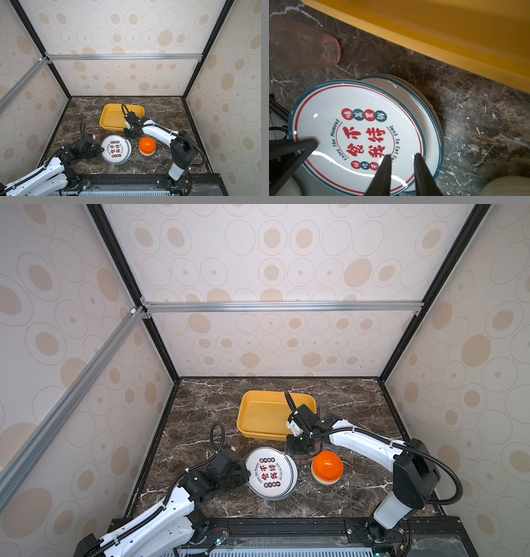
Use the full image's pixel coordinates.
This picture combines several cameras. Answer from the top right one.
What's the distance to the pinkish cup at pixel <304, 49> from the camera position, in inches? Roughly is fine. 7 in.
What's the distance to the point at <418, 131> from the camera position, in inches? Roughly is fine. 5 in.
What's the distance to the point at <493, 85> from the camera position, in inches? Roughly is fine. 5 in.
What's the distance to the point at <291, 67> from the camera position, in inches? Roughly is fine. 7 in.
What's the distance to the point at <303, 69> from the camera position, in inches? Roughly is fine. 7 in.
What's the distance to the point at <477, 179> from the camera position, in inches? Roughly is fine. 7 in.
